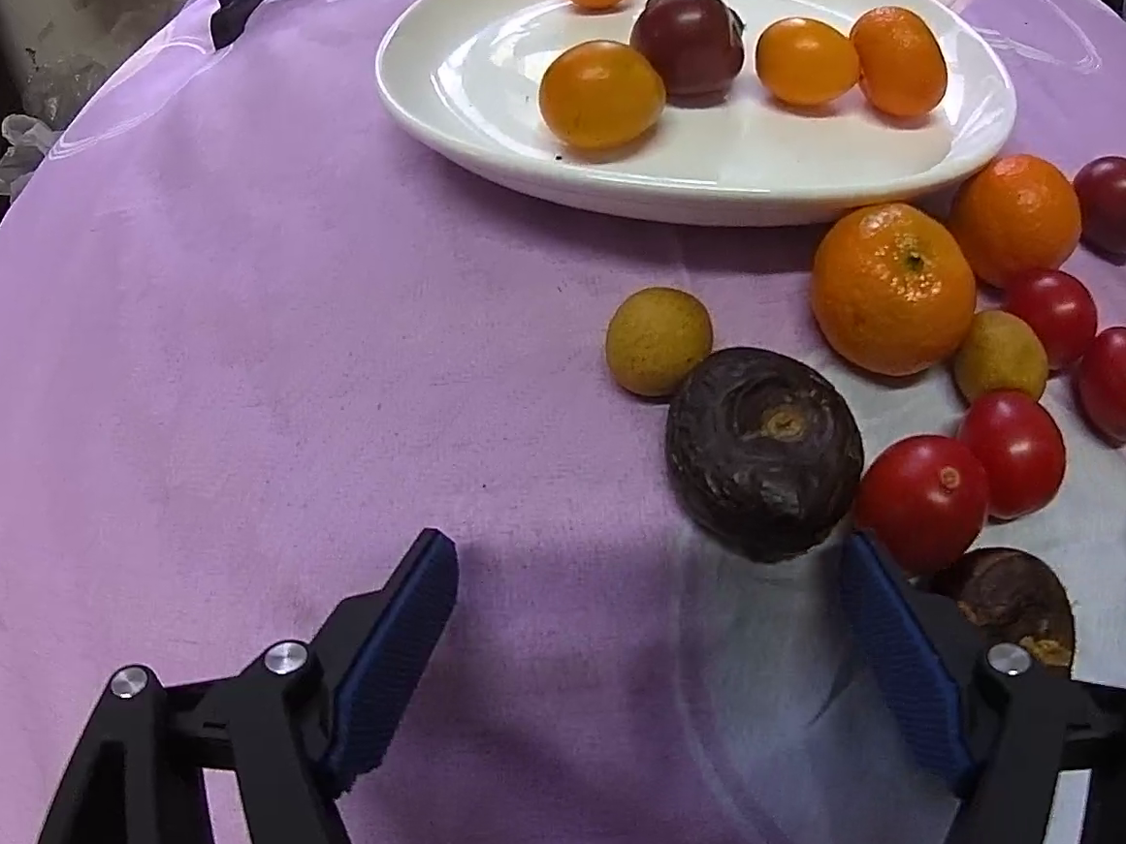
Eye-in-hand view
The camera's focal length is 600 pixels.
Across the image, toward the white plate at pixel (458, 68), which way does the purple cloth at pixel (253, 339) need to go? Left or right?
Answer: right
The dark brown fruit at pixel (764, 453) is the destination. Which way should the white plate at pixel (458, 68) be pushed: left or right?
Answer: right
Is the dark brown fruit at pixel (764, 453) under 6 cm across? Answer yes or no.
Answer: yes
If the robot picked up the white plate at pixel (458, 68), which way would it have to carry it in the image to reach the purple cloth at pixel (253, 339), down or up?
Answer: down
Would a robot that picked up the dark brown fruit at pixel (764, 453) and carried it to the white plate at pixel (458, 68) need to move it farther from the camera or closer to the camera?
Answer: farther
